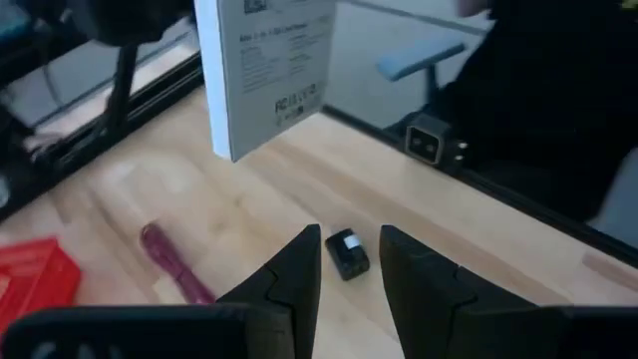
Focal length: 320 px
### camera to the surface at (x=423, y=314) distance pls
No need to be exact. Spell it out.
Seventy-two millimetres.

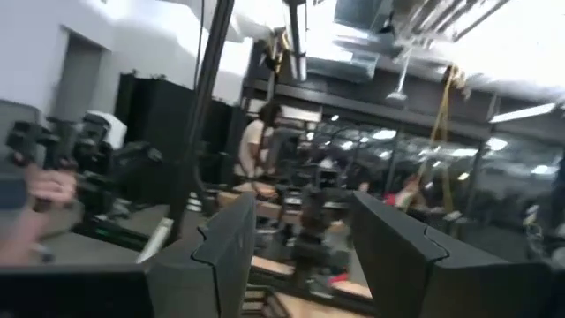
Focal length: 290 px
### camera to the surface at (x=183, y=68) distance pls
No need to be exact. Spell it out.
Three thousand nine hundred thirty-four millimetres.

